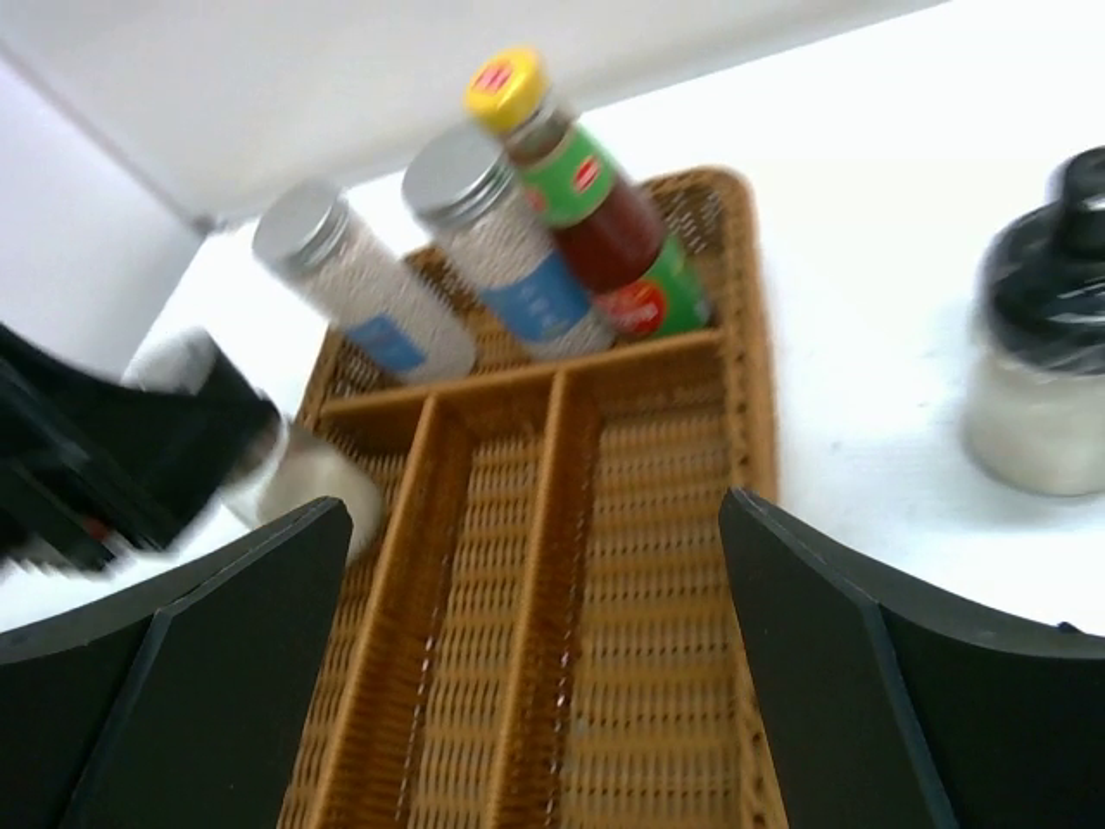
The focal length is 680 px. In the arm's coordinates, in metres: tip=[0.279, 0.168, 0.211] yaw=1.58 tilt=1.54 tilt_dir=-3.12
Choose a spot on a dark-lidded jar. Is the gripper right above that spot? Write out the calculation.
Dark-lidded jar: pixel (1033, 423)
Going straight down, the gripper lands at: (747, 713)
Error right in the picture ≈ 0.131 m
Error up in the picture ≈ 0.071 m
Picture right, in the arm's axes = (cos(yaw), sin(yaw)) = (cos(1.58), sin(1.58)) = (-0.009, 1.000)
Picture up, in the arm's axes = (-sin(yaw), cos(yaw)) = (-1.000, -0.009)
Move = error right × picture right + error up × picture up = 0.131 × (-0.009, 1.000) + 0.071 × (-1.000, -0.009) = (-0.072, 0.130) m
Goal = tip + move = (0.279, 0.168) + (-0.072, 0.130) = (0.207, 0.298) m
Distance to move = √((-0.072)² + 0.130²) = 0.149 m
Lined up (within 0.02 m)? 0.149 ≥ 0.02, so no
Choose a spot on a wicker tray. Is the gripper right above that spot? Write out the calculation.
Wicker tray: pixel (536, 665)
Going straight down, the gripper lands at: (747, 713)
Error right in the picture ≈ -0.077 m
Error up in the picture ≈ 0.020 m
Picture right, in the arm's axes = (cos(yaw), sin(yaw)) = (cos(1.58), sin(1.58)) = (-0.009, 1.000)
Picture up, in the arm's axes = (-sin(yaw), cos(yaw)) = (-1.000, -0.009)
Move = error right × picture right + error up × picture up = -0.077 × (-0.009, 1.000) + 0.020 × (-1.000, -0.009) = (-0.019, -0.077) m
Goal = tip + move = (0.279, 0.168) + (-0.019, -0.077) = (0.260, 0.091) m
Distance to move = √((-0.019)² + (-0.077)²) = 0.079 m
Lined up (within 0.02 m)? 0.079 ≥ 0.02, so no
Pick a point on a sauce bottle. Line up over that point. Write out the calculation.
Sauce bottle: pixel (615, 242)
Going straight down, the gripper lands at: (747, 713)
Error right in the picture ≈ 0.002 m
Error up in the picture ≈ 0.175 m
Picture right, in the arm's axes = (cos(yaw), sin(yaw)) = (cos(1.58), sin(1.58)) = (-0.009, 1.000)
Picture up, in the arm's axes = (-sin(yaw), cos(yaw)) = (-1.000, -0.009)
Move = error right × picture right + error up × picture up = 0.002 × (-0.009, 1.000) + 0.175 × (-1.000, -0.009) = (-0.175, 0.000) m
Goal = tip + move = (0.279, 0.168) + (-0.175, 0.000) = (0.104, 0.168) m
Distance to move = √((-0.175)² + 0.000²) = 0.175 m
Lined up to begin with (within 0.02 m)? 0.175 ≥ 0.02, so no
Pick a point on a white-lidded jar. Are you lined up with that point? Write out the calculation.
White-lidded jar: pixel (313, 240)
Going straight down, the gripper lands at: (747, 713)
Error right in the picture ≈ -0.148 m
Error up in the picture ≈ 0.215 m
Picture right, in the arm's axes = (cos(yaw), sin(yaw)) = (cos(1.58), sin(1.58)) = (-0.009, 1.000)
Picture up, in the arm's axes = (-sin(yaw), cos(yaw)) = (-1.000, -0.009)
Move = error right × picture right + error up × picture up = -0.148 × (-0.009, 1.000) + 0.215 × (-1.000, -0.009) = (-0.214, -0.150) m
Goal = tip + move = (0.279, 0.168) + (-0.214, -0.150) = (0.065, 0.018) m
Distance to move = √((-0.214)² + (-0.150)²) = 0.261 m
Lined up (within 0.02 m)? 0.261 ≥ 0.02, so no
